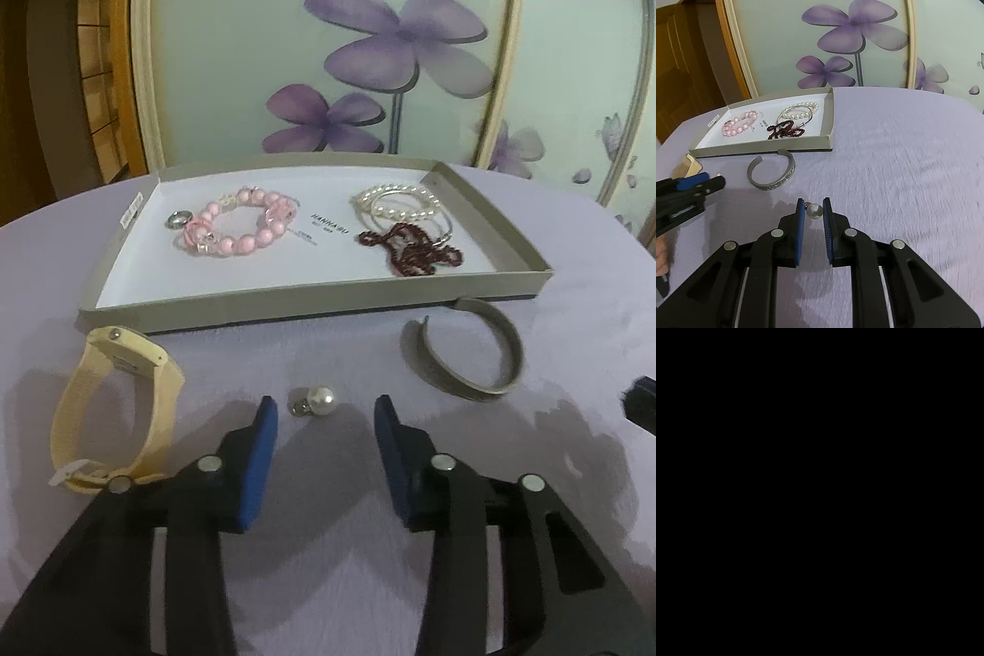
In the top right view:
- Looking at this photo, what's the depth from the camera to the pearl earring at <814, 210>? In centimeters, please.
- 12.0 cm
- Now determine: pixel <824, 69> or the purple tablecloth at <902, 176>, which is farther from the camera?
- pixel <824, 69>
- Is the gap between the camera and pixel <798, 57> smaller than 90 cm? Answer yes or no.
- yes
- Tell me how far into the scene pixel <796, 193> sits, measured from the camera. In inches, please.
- 6.9 in
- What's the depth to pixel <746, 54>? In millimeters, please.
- 567 mm
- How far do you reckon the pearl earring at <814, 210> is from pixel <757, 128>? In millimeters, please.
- 232 mm
